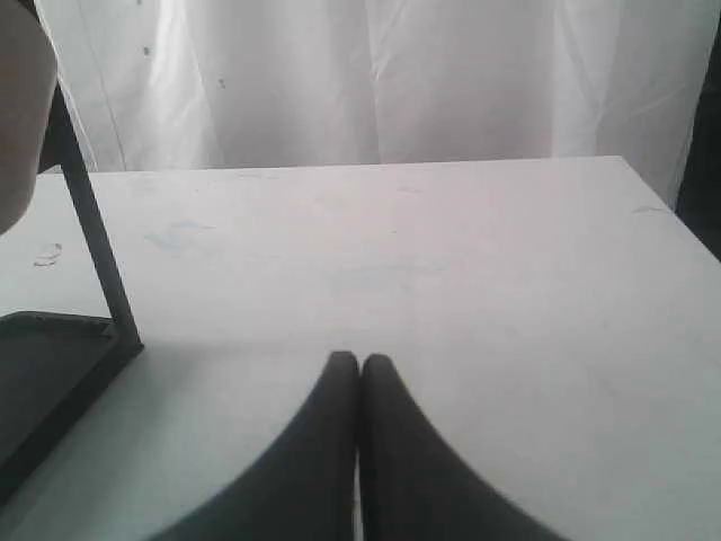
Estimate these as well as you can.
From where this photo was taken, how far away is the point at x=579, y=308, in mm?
437
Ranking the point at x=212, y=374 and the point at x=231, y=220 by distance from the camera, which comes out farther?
point at x=231, y=220
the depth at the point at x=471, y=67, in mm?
756
